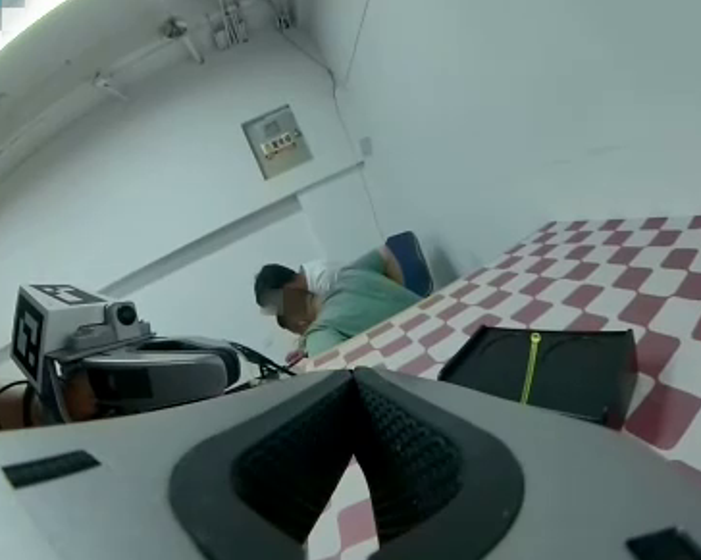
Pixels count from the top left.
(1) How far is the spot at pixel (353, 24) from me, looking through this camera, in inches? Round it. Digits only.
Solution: 55
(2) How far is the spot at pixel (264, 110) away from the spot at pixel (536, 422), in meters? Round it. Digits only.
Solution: 2.80
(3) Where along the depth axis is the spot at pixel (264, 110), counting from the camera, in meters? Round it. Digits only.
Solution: 2.26
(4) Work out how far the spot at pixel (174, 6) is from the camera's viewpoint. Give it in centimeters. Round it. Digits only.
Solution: 148
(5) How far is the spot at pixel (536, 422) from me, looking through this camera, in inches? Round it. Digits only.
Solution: 3
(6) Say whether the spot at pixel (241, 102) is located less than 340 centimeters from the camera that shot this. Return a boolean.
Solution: True
